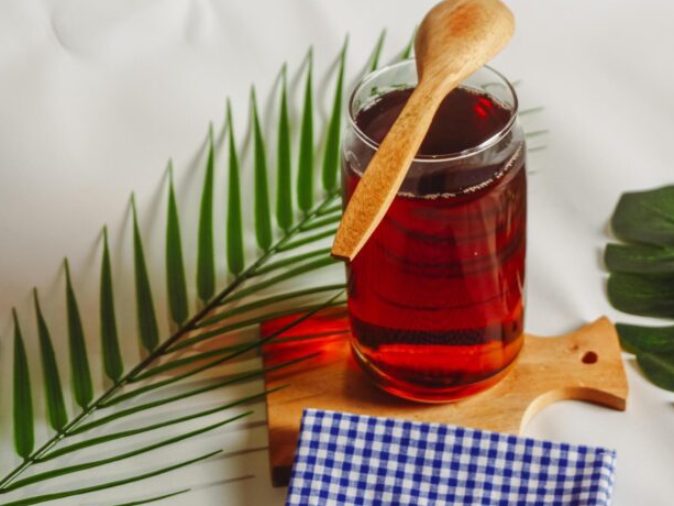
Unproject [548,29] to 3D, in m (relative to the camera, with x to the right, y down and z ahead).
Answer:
(0.17, -0.18, 1.04)

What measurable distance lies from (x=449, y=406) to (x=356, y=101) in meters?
0.19

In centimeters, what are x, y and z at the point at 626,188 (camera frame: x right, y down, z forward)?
(20, -5, 92)

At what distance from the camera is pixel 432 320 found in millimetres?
723

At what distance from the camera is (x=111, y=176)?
95cm

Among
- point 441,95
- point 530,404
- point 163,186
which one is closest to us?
point 441,95

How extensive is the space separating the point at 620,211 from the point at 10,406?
0.42m

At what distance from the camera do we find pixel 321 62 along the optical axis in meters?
1.02

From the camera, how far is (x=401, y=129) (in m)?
0.62

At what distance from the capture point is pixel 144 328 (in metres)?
0.84

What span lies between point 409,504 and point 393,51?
17.0 inches

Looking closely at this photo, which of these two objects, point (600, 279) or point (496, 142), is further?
point (600, 279)

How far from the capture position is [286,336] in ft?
2.69

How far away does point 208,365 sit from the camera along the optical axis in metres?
0.78

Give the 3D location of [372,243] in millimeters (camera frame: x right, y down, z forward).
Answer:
(19, -5, 707)

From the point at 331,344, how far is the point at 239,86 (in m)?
0.28

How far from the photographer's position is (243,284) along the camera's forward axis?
873 millimetres

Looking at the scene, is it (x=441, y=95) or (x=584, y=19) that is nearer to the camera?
(x=441, y=95)

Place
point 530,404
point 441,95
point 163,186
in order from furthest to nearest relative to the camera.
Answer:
1. point 163,186
2. point 530,404
3. point 441,95

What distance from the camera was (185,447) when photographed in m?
0.78

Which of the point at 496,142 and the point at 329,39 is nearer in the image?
the point at 496,142

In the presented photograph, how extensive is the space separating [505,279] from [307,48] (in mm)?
360

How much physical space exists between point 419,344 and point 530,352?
0.30ft
